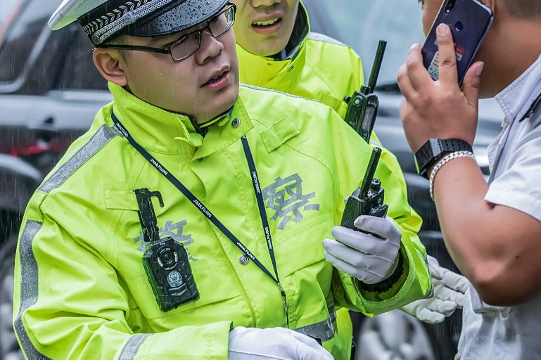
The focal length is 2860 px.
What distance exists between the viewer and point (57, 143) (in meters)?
12.6

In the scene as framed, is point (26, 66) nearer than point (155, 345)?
No

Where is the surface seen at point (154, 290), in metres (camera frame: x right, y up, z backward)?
(-0.21, -0.20, -5.16)

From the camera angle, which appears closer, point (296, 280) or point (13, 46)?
point (296, 280)

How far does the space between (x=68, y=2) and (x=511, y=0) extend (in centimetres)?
85

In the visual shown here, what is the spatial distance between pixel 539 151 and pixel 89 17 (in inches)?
43.9

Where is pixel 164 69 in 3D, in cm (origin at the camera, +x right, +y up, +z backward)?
(-20, 21, -537)

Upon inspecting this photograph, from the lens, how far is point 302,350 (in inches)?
181

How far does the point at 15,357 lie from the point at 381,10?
2837mm

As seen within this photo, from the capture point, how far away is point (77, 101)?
41.5ft

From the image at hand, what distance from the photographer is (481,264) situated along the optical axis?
15.1 feet

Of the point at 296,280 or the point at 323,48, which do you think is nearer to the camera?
the point at 296,280

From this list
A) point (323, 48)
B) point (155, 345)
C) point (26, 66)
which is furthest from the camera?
point (26, 66)

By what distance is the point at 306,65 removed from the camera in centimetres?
804

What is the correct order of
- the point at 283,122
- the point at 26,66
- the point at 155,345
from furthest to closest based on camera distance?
the point at 26,66 → the point at 283,122 → the point at 155,345

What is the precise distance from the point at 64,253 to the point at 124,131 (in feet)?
1.41

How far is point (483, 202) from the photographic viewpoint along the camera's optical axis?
4.70m

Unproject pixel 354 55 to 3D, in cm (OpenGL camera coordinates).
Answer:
(25, 36, -839)

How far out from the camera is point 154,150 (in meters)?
5.34

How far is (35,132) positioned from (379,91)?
2.42 m

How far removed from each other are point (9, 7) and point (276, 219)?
21978 millimetres

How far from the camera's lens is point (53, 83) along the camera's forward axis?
13079mm

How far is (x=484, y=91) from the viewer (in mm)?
5224
